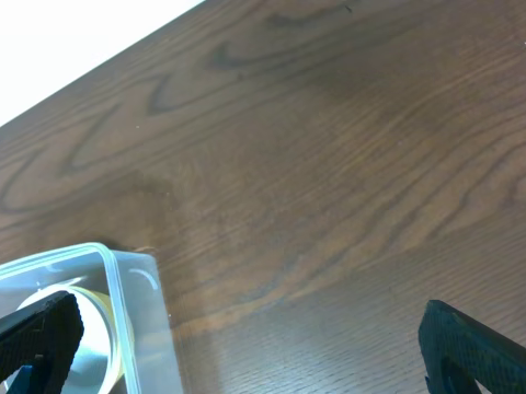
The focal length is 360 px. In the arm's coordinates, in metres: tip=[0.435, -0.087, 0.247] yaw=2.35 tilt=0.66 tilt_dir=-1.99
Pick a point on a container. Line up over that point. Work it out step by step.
Container: pixel (109, 277)
Going straight down, the gripper lands at: (320, 280)
Gap right in the picture ~ -0.160 m
Gap up in the picture ~ 0.003 m
Picture right, in the arm's axes = (cos(yaw), sin(yaw)) = (cos(2.35), sin(2.35)) = (-0.703, 0.711)
Picture up, in the arm's axes = (-sin(yaw), cos(yaw)) = (-0.711, -0.703)
Move = gap right * picture right + gap up * picture up = -0.160 * (-0.703, 0.711) + 0.003 * (-0.711, -0.703) = (0.110, -0.116) m
New position = tip + move = (0.435, -0.087) + (0.110, -0.116) = (0.545, -0.203) m
Length of the move = sqrt(0.110**2 + (-0.116)**2) = 0.160 m
Lined up already (within 0.02 m)? 0.160 >= 0.02, so no
